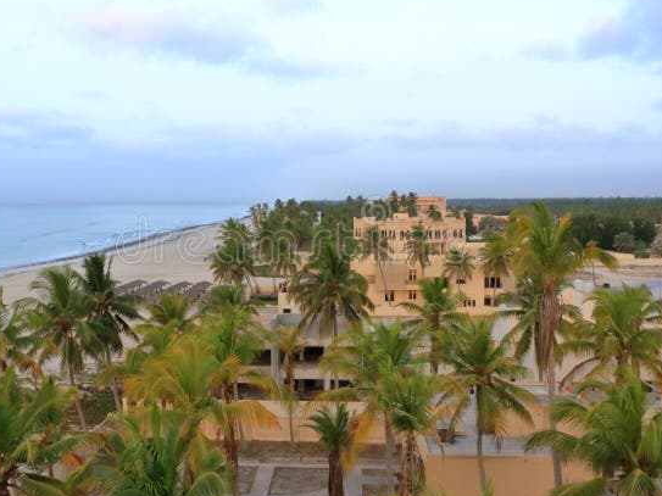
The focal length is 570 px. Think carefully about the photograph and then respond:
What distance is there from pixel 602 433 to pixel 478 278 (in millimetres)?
30482

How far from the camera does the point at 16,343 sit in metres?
18.6

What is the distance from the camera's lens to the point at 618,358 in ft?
58.7

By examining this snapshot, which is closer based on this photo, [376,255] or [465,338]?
[465,338]

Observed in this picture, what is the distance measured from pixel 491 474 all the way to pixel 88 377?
24739 millimetres

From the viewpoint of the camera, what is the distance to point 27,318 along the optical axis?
19.5m

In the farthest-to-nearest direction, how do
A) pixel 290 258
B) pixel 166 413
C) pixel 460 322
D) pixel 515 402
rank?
pixel 290 258, pixel 460 322, pixel 515 402, pixel 166 413

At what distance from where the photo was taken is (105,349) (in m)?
23.3

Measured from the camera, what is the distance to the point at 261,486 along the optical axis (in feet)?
64.7

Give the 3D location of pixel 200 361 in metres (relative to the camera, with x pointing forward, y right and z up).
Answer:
(13.09, -3.02, -2.62)

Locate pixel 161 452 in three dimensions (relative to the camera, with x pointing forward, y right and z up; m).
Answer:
(9.15, -2.73, -3.30)

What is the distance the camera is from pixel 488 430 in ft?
56.0

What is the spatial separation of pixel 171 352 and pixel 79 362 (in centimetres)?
953

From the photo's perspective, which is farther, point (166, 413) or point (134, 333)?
point (134, 333)

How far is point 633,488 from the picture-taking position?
33.7 feet

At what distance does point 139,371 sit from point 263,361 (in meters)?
14.4

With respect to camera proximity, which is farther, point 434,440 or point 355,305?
point 355,305

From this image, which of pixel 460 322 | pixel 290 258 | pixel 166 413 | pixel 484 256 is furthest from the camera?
pixel 290 258

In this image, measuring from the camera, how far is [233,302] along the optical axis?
27.8 meters

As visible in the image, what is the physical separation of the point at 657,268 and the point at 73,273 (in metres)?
81.3

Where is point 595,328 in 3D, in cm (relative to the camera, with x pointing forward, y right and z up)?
(1822, 815, -249)

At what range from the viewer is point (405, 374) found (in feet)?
49.9

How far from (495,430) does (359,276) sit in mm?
11847
